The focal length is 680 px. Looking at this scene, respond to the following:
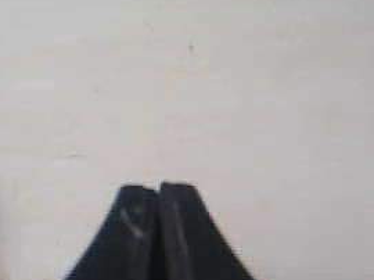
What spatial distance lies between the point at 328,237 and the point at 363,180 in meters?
0.036

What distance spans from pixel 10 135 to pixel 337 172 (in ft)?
0.630

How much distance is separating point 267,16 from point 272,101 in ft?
0.293

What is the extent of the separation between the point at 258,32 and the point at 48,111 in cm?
14.5

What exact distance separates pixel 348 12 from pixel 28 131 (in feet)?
0.720

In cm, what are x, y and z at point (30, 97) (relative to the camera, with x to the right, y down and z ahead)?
(-10.0, -2.7, 43.3)

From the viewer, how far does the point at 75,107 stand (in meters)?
0.419

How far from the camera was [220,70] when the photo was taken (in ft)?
1.385

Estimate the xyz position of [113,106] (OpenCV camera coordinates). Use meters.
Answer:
(-0.045, -0.020, 0.414)

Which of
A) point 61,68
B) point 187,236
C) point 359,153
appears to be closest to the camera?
point 187,236

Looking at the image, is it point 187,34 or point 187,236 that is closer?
point 187,236

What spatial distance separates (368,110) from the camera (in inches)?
14.80

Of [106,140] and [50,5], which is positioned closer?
[106,140]

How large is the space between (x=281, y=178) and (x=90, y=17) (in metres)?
0.211

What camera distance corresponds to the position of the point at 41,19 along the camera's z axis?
1.644 feet

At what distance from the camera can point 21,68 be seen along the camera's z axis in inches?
18.03

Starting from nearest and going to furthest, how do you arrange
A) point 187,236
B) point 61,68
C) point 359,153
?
1. point 187,236
2. point 359,153
3. point 61,68

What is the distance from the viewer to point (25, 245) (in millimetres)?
358

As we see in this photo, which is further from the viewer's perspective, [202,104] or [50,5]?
[50,5]

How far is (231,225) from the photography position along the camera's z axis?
34.3cm

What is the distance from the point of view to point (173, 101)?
407 millimetres

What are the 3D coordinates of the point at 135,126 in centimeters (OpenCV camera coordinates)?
(-3.0, -0.8, 39.8)

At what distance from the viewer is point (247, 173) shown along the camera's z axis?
1.184 feet
